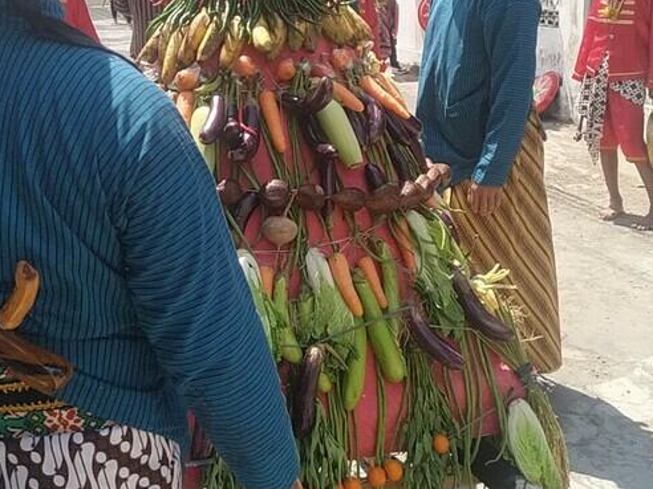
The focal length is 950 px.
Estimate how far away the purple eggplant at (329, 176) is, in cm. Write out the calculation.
Edges: (323, 148), (331, 200)
Real span ≈ 12.4 cm
Span in pixels = √((331 - 323)² + (200 - 148)²) = 53 px
Distance = focal length · real span / span in pixels = 950 · 12.4 / 53 = 222.3 cm
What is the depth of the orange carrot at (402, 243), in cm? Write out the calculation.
Edges: (396, 218), (415, 275)
Real span ≈ 14.3 cm
Span in pixels = √((415 - 396)² + (275 - 218)²) = 60 px
Distance = focal length · real span / span in pixels = 950 · 14.3 / 60 = 226.4 cm
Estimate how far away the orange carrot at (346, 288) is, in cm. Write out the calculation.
Edges: (335, 252), (355, 317)
Real span ≈ 15.5 cm
Span in pixels = √((355 - 335)² + (317 - 252)²) = 68 px
Distance = focal length · real span / span in pixels = 950 · 15.5 / 68 = 216.5 cm
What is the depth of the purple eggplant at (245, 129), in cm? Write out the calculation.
Edges: (245, 104), (248, 161)
Real span ≈ 13.2 cm
Span in pixels = √((248 - 245)² + (161 - 104)²) = 57 px
Distance = focal length · real span / span in pixels = 950 · 13.2 / 57 = 220.0 cm
